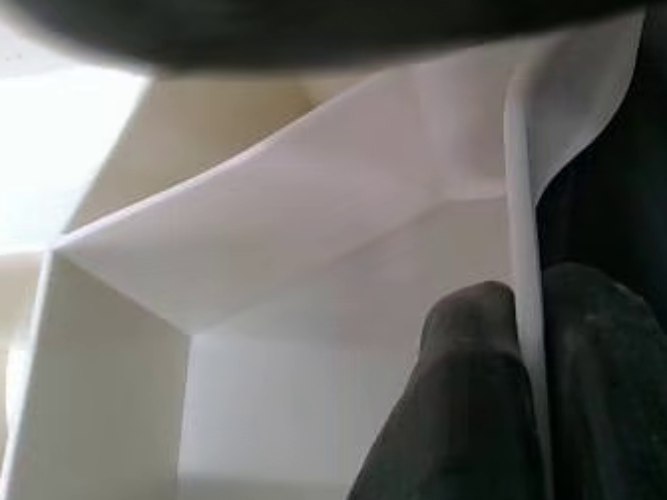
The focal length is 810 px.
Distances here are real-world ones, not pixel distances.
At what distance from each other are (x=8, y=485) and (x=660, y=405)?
0.080 meters

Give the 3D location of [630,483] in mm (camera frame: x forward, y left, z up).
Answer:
(58, -22, -17)

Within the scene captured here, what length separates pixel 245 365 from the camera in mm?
136

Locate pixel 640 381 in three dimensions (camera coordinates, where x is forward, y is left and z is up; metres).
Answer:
(0.064, -0.025, -0.011)

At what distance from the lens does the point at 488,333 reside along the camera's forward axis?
71 mm

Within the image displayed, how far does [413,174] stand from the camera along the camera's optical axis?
0.116 m

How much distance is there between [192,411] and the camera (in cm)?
13.6

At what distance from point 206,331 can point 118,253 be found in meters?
0.020

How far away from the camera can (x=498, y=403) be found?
0.065 m

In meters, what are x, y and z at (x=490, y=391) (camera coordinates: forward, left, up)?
(0.065, -0.013, -0.012)

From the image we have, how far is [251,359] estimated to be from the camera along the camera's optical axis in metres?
0.136

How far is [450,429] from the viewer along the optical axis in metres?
0.062

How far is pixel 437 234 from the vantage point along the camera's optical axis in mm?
122

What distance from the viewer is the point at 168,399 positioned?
0.132 m
